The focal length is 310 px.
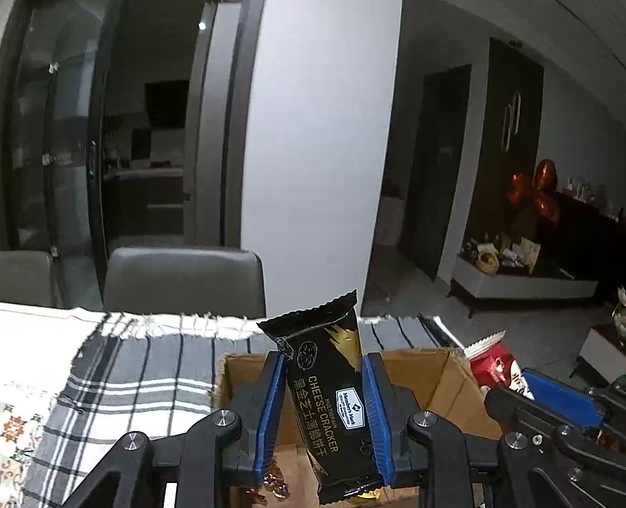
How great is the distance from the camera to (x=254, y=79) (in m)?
1.083

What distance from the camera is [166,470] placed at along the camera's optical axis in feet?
0.193

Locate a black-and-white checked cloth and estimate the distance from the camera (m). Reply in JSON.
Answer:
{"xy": [126, 384], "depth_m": 0.366}

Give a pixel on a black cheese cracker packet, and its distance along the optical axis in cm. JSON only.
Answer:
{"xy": [327, 393], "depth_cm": 11.4}

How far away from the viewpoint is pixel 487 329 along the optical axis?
6.453 feet

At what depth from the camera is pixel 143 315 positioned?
54.1 cm

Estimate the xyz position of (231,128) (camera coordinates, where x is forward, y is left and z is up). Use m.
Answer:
(1.145, 0.327, 0.512)

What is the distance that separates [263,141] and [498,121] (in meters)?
1.946

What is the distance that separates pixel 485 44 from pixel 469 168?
1.143 m

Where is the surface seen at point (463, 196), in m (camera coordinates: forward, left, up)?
(2.341, -1.254, 0.503)

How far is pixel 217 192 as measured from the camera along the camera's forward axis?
1.316 metres

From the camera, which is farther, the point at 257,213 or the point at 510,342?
the point at 510,342

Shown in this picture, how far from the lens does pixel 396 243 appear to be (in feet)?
11.629

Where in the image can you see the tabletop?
(2,337)

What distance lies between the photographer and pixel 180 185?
9.718ft

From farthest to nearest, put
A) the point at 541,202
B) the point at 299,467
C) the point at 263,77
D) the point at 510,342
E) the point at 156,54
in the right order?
the point at 156,54, the point at 541,202, the point at 510,342, the point at 263,77, the point at 299,467

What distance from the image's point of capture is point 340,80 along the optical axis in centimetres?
112.9

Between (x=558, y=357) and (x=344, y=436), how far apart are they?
2411 millimetres

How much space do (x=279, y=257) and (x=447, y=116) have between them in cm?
228.3

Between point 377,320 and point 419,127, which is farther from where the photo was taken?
point 419,127
